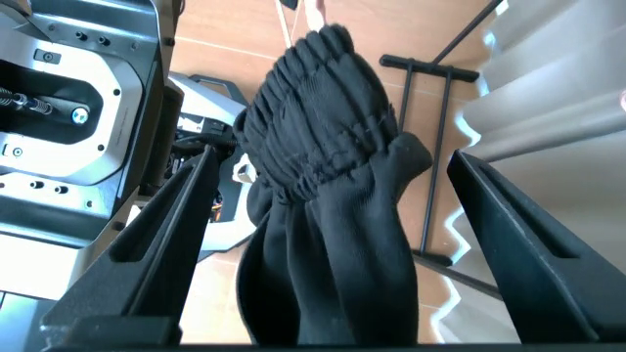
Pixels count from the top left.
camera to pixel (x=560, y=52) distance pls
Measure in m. Approx. 0.860 m
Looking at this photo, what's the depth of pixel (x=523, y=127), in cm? Approx. 98.9 cm
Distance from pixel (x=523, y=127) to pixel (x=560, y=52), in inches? Approx. 9.1 in
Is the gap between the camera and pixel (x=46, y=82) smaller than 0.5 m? Yes
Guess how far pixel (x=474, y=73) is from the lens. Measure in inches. Approx. 50.9 in
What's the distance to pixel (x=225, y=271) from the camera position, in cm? Approx. 118.6 cm
